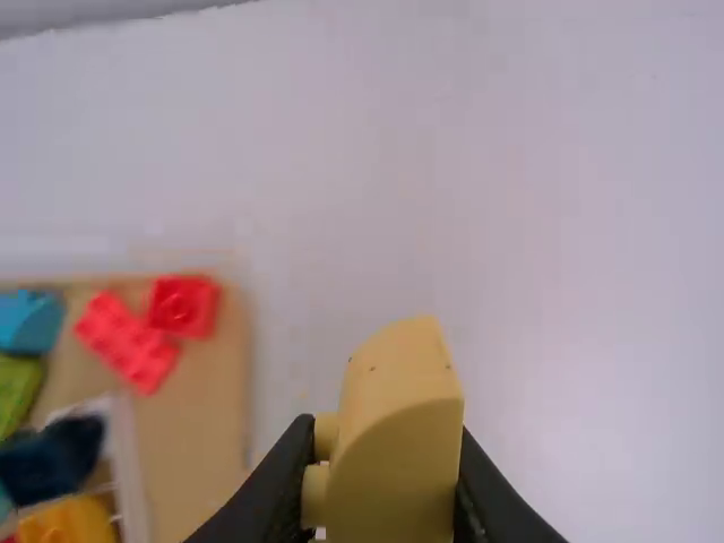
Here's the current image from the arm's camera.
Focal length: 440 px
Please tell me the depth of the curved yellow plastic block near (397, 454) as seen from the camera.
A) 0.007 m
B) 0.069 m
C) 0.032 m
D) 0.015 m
B
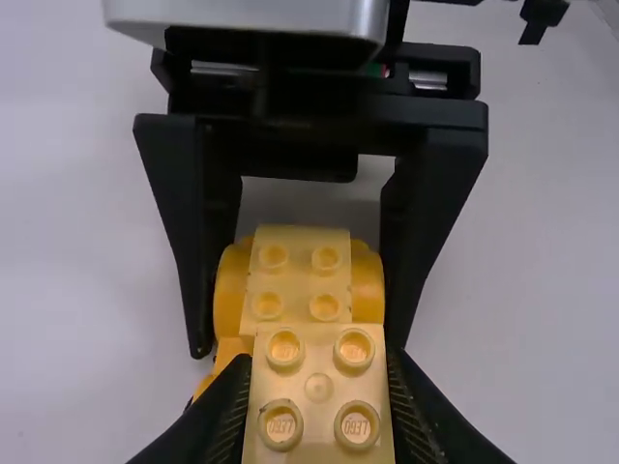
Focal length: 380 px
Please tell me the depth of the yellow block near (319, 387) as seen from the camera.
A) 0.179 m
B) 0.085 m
B
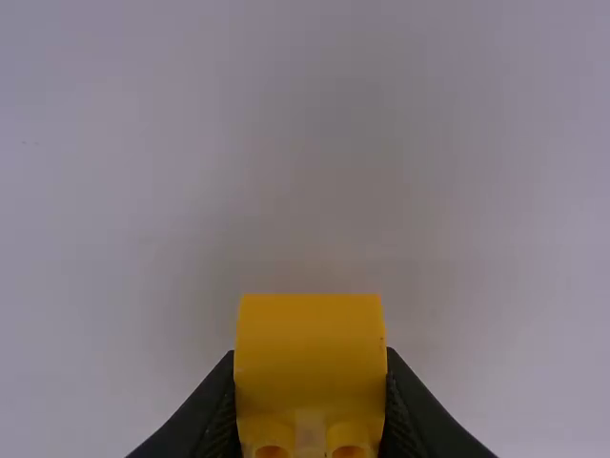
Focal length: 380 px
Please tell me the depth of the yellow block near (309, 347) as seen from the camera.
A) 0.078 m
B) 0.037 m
A
